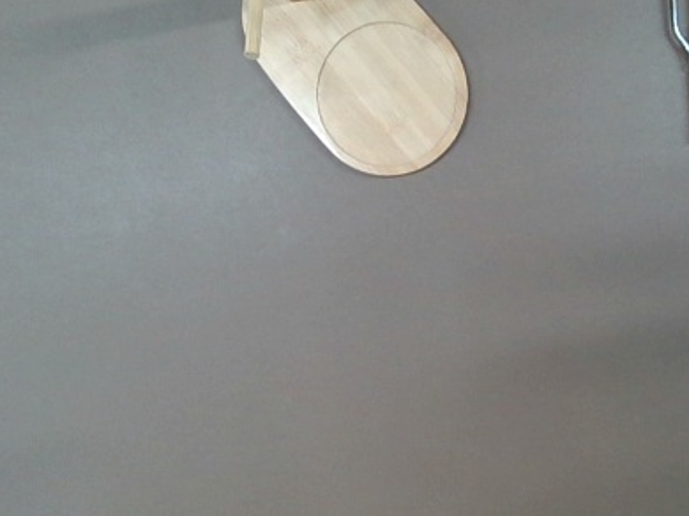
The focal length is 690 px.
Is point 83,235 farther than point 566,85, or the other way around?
point 83,235

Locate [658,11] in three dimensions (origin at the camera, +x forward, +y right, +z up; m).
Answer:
(0.578, 0.269, 0.212)

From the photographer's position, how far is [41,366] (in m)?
0.655

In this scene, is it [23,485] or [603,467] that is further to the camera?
[23,485]

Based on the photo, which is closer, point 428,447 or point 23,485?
point 428,447

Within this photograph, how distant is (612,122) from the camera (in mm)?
589

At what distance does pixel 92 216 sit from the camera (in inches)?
25.16

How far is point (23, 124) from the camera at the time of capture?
639 mm

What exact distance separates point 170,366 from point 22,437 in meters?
0.159

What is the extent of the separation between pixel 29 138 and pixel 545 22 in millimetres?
461

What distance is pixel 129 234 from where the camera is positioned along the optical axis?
2.091 feet

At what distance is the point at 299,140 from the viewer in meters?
0.616

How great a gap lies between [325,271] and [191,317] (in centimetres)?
13.0

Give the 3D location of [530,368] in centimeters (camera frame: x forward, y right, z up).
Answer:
(61.1, 17.1, -10.1)

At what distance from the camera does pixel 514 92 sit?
596 millimetres

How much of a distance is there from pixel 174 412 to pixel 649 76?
523 mm

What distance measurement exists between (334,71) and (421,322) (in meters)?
0.231

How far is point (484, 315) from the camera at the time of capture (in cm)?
61.2

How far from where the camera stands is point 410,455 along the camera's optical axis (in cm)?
62.8

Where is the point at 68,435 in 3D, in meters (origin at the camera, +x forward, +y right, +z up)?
(0.658, -0.258, -0.168)

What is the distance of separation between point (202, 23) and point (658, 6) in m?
0.391
